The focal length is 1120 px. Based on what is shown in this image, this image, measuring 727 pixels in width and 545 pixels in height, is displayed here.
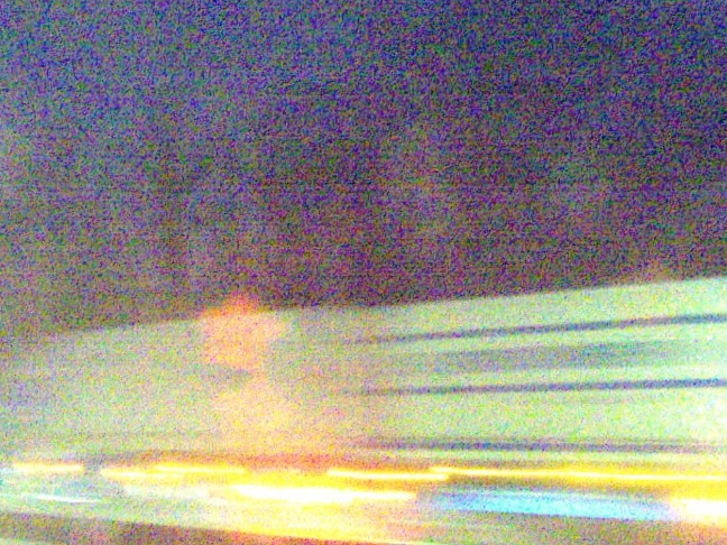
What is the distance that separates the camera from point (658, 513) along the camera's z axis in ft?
53.1

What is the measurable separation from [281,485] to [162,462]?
15.4ft

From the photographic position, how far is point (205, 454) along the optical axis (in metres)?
23.3

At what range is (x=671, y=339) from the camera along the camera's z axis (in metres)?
16.4

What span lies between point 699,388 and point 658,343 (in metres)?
0.90

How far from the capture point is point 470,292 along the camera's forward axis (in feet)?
60.9

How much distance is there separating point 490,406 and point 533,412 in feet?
2.54

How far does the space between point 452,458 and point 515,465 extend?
1092 millimetres

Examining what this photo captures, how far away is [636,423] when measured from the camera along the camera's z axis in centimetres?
1654

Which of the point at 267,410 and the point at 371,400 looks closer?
the point at 371,400

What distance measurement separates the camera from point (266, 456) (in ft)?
71.7

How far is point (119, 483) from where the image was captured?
23.8 meters

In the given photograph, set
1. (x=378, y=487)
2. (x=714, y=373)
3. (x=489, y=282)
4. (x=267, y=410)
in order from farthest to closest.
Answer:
(x=267, y=410)
(x=378, y=487)
(x=489, y=282)
(x=714, y=373)

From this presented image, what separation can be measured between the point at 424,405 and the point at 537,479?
363 cm

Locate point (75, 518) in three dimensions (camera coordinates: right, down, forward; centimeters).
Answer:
(-203, 168, 770)

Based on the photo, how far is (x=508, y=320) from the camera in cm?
1816

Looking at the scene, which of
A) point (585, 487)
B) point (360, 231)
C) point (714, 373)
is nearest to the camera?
point (714, 373)

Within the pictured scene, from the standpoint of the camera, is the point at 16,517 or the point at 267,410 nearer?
the point at 16,517

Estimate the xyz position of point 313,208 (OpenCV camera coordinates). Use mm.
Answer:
(-3495, -4249, 78787)

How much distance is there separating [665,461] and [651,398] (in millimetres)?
913

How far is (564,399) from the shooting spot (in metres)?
17.3

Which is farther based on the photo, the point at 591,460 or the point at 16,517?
the point at 591,460

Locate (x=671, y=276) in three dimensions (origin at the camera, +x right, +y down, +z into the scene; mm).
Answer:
(4467, 83, 16487)
